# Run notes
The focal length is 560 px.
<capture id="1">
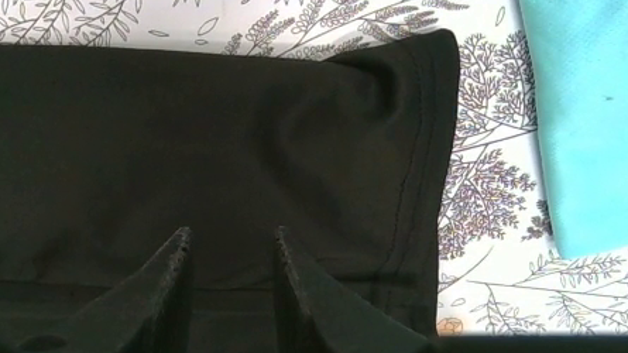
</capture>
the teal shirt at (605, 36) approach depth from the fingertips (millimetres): 77
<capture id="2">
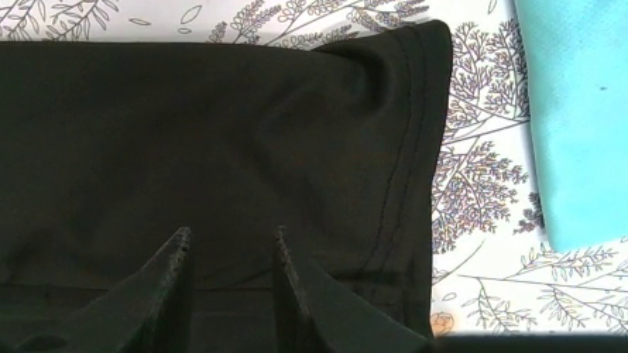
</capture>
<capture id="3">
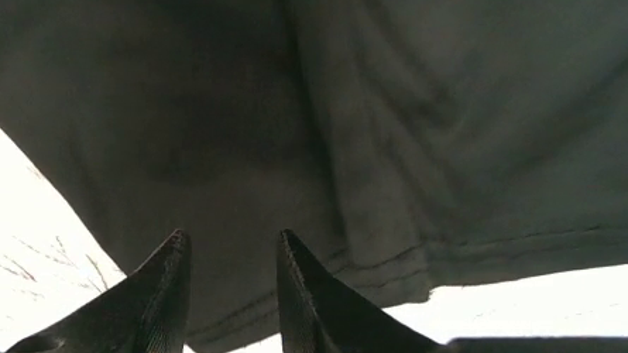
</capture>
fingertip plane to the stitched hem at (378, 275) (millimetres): 12
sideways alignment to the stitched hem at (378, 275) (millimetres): right 49
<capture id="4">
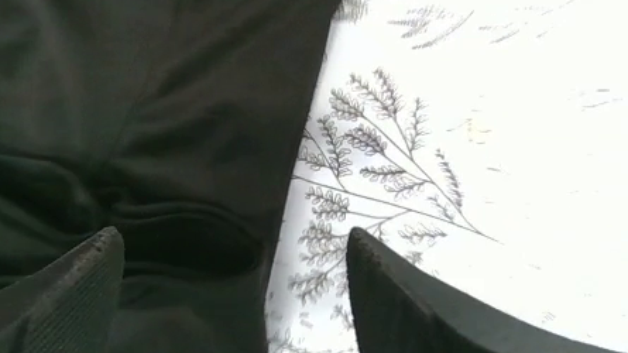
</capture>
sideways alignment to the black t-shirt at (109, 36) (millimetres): left 56
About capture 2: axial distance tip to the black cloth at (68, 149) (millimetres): 60
